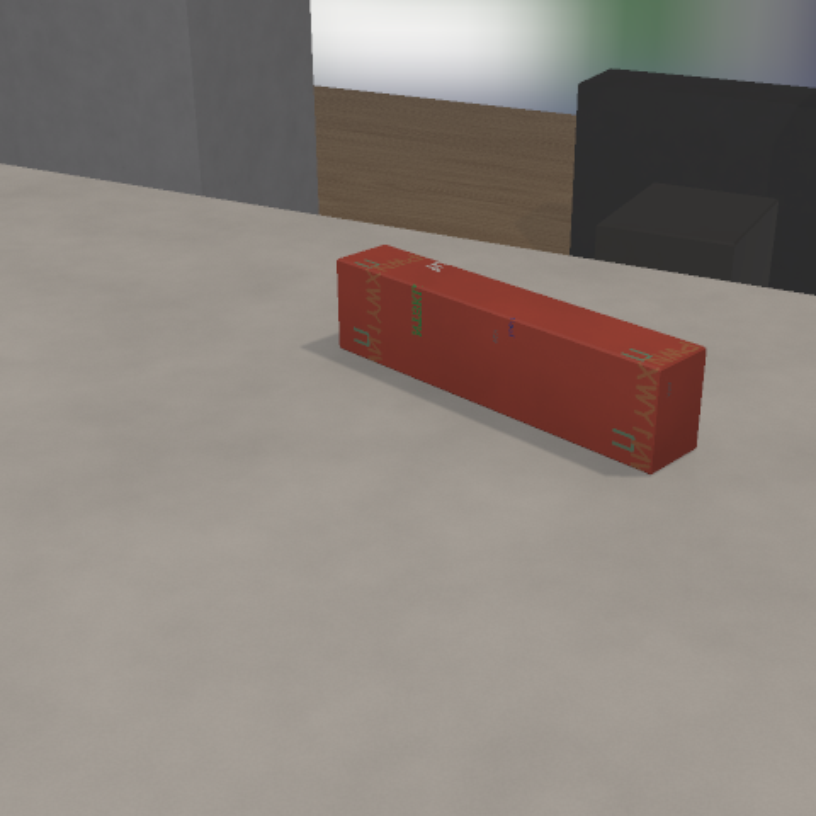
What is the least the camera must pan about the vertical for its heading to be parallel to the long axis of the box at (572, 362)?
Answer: 44°.
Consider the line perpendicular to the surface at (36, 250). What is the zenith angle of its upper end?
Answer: 0°.
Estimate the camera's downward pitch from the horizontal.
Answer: 26°.
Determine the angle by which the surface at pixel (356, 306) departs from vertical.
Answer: 0°.
